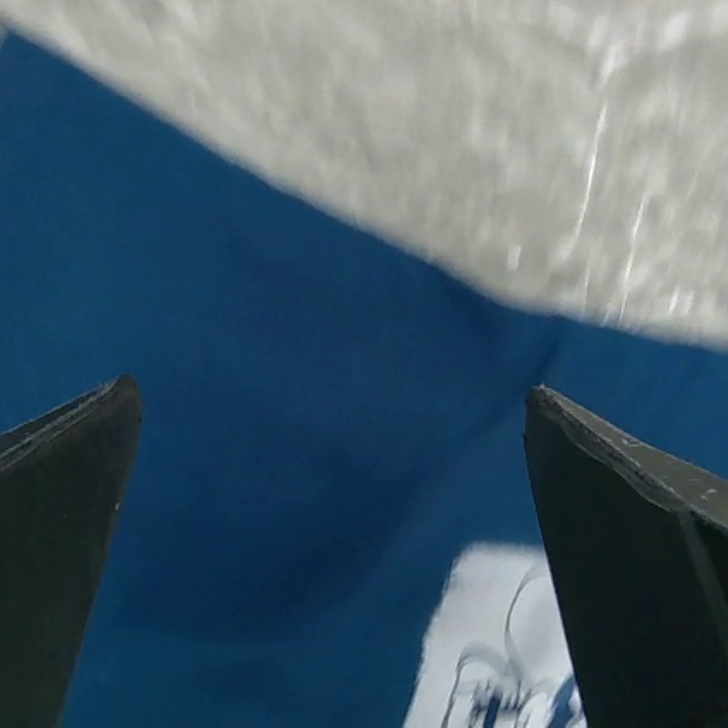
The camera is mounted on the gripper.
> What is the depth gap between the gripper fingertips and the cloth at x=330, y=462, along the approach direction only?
0.056m
